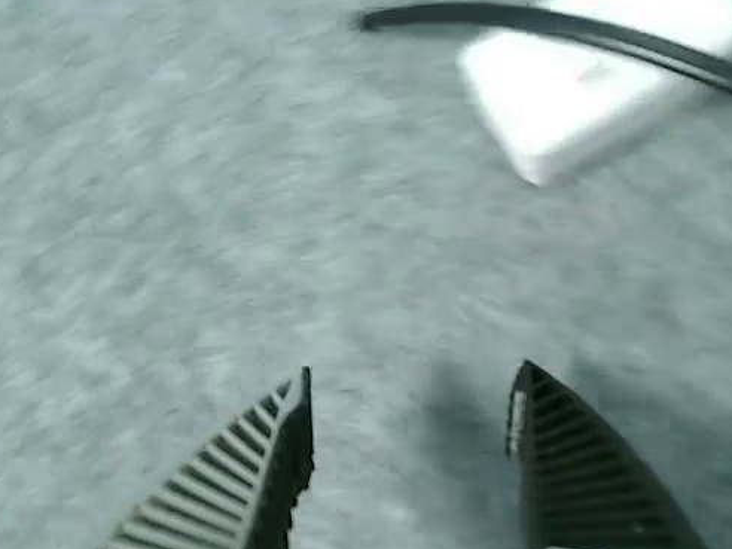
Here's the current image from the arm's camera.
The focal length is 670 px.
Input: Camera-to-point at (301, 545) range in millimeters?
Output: 151 mm or so.
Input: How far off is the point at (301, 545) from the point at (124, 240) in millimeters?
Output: That's roughly 93 mm.
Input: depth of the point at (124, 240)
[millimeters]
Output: It's roughly 185 mm from the lens.
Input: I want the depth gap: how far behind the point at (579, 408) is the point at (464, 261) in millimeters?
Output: Around 43 mm deeper.
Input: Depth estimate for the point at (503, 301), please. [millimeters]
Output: 147 mm, roughly.
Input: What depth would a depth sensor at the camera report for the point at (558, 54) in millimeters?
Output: The point at (558, 54) sits about 133 mm away.
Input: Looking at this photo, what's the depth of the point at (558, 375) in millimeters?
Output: 140 mm or so.
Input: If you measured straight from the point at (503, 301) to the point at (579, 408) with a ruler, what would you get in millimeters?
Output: ~42 mm
